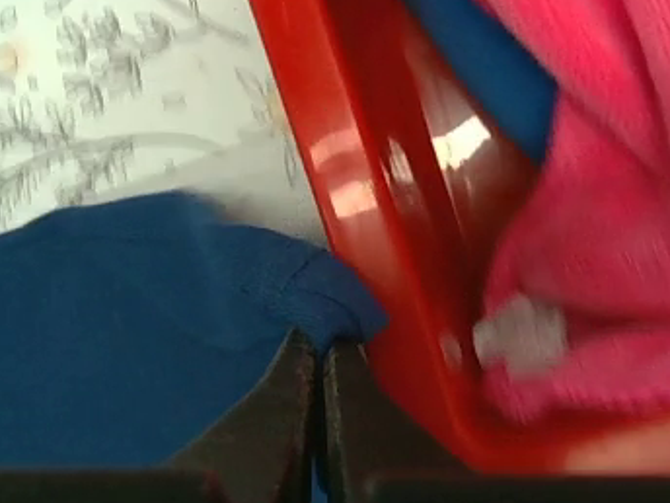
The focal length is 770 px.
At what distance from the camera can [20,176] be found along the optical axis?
0.241 metres

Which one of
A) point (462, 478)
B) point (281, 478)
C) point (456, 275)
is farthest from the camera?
point (456, 275)

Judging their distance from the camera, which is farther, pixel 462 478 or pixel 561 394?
pixel 561 394

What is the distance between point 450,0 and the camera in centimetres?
15.6

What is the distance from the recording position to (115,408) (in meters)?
0.232

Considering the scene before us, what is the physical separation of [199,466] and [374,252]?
69 mm

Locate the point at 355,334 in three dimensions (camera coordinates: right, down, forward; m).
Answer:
(0.004, 0.015, 0.137)

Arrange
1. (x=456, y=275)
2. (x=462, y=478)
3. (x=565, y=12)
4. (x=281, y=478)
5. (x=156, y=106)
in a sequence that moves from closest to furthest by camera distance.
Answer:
1. (x=462, y=478)
2. (x=281, y=478)
3. (x=565, y=12)
4. (x=456, y=275)
5. (x=156, y=106)

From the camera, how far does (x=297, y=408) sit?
101 mm

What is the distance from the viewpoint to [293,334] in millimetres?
138

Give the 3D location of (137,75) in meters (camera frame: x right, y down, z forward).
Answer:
(-0.060, -0.053, 0.231)

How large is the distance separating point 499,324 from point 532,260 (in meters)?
0.017

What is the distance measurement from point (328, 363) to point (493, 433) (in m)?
0.042

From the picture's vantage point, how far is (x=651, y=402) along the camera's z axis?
0.136m

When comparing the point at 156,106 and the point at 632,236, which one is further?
the point at 156,106

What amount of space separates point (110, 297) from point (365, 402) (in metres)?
0.146

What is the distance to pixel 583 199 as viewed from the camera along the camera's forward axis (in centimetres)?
15.5

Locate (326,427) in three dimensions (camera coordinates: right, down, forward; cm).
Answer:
(-0.1, 2.3, 9.9)

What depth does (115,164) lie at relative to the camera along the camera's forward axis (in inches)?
9.23

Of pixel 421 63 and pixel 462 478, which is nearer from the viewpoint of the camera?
pixel 462 478

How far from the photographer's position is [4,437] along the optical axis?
244 millimetres

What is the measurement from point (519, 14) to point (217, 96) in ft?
0.378

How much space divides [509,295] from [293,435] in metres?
0.105
